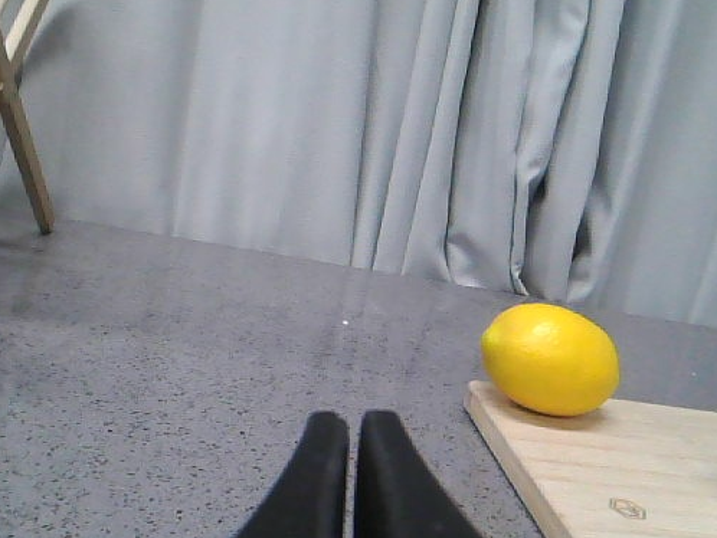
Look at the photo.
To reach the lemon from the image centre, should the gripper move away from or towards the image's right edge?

towards

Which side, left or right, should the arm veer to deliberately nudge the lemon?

right

